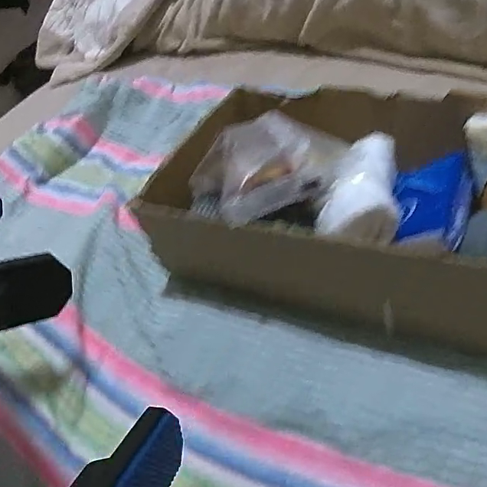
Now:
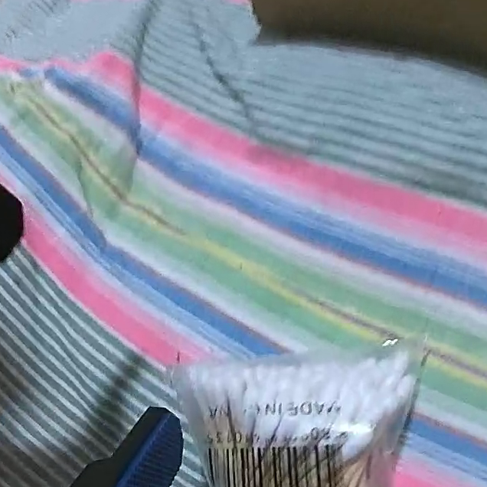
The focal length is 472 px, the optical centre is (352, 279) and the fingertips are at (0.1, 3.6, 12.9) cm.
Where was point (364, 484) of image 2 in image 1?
out of view
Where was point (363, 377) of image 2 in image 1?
out of view
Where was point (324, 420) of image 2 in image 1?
out of view
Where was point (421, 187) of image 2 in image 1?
[272, 426]
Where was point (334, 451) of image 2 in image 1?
out of view
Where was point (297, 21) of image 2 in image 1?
[193, 275]
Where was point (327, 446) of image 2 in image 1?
out of view
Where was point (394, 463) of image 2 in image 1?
out of view
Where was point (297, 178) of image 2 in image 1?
[194, 414]
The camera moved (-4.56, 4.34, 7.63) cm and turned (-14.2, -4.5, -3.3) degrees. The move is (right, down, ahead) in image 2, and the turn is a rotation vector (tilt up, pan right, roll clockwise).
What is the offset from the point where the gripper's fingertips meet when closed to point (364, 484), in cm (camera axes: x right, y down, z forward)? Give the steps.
Match in image 1: out of view, so can't triangulate
Estimated depth ≈ 11.1 cm
Right of the camera ≈ 0.3 cm
Down from the camera ≈ 5.1 cm
Offset = (right, down, depth) - fingertips = (0.3, 5.1, 11.1) - (0.1, 3.6, 12.9) = (0.2, 1.5, -1.8) cm
Between the fingers? yes
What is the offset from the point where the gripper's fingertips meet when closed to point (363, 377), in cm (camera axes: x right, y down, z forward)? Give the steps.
Match in image 1: out of view, so can't triangulate
Estimated depth ≈ 12.4 cm
Right of the camera = (x - centre x) · depth / focal length = (363 - 352) · 12.4 / 472 = 0.3 cm
Down from the camera = (y - centre y) · depth / focal length = (377 - 279) · 12.4 / 472 = 2.6 cm
Offset = (right, down, depth) - fingertips = (0.3, 2.6, 12.4) - (0.1, 3.6, 12.9) = (0.2, -1.0, -0.5) cm
Between the fingers? maybe
